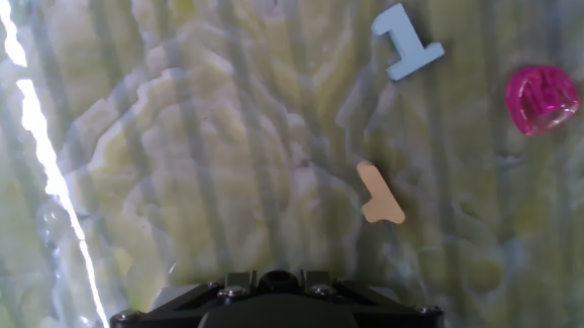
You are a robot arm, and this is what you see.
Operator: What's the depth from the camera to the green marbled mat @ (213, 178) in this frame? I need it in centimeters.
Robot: Around 31.3 cm
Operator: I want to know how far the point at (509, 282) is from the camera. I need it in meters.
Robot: Around 0.334 m
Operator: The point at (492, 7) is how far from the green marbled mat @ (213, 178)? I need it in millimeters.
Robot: Around 211 mm
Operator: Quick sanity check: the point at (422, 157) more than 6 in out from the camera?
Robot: Yes
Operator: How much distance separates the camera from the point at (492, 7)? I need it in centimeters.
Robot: Around 28.7 cm
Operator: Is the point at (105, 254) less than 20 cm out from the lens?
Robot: No
